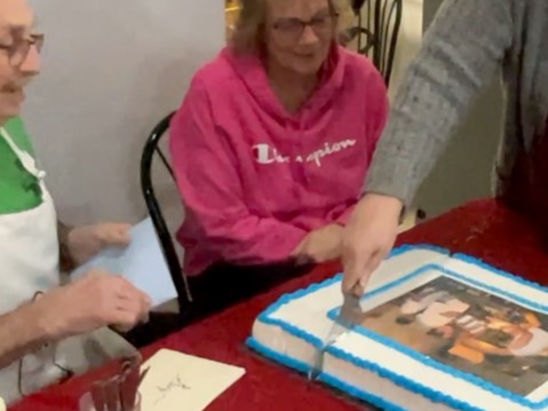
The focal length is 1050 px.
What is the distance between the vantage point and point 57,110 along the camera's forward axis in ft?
6.95

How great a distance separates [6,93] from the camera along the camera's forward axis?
59.2 inches

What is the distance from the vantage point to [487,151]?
304cm

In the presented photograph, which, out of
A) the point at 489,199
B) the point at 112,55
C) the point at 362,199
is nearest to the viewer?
the point at 362,199

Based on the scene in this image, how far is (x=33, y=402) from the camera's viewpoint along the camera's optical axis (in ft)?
3.98

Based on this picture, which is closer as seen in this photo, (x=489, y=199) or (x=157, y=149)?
(x=489, y=199)

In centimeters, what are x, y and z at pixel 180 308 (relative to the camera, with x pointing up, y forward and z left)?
(-19, 198, 18)

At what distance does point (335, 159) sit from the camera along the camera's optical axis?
204 cm

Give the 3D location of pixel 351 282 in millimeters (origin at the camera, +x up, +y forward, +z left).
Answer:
(-94, 1288, -95)

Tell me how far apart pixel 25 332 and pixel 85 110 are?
906 millimetres

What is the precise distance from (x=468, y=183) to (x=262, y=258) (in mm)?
1356

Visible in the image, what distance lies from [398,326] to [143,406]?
0.31 m

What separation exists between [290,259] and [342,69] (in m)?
0.40

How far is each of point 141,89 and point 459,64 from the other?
3.07 ft

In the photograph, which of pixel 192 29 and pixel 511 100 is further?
pixel 192 29

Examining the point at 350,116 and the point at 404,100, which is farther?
the point at 350,116

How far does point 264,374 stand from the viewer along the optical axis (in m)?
1.25

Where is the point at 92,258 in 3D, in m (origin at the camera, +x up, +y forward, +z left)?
(-0.08, 1.67, 0.29)

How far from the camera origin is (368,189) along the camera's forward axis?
55.5 inches

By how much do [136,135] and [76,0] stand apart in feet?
1.14

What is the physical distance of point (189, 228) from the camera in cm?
205

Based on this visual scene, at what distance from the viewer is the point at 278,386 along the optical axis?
1229 mm

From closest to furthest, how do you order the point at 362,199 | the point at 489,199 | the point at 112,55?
the point at 362,199
the point at 489,199
the point at 112,55
